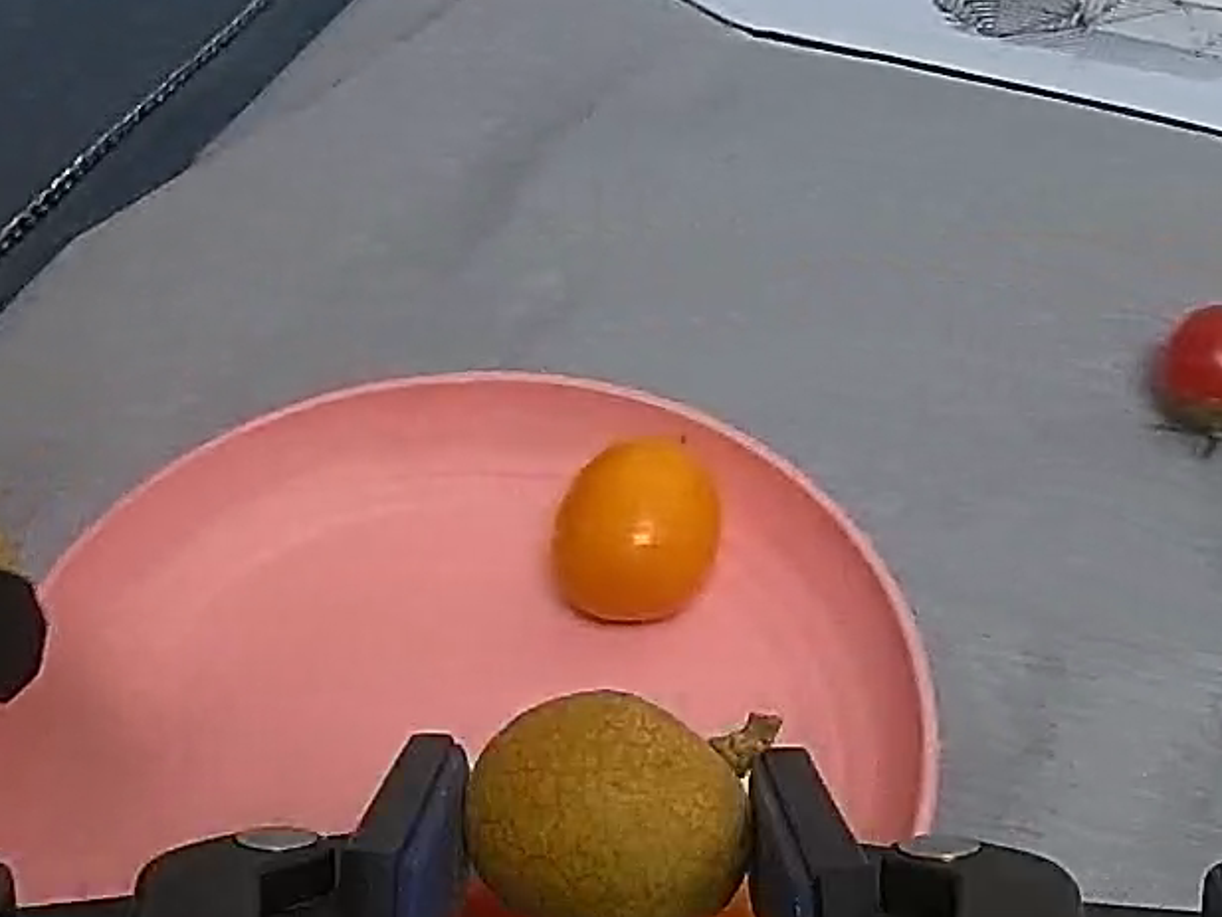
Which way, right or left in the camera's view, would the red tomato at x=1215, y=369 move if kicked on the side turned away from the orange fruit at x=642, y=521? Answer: left
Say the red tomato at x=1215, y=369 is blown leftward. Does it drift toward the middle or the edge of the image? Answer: the middle
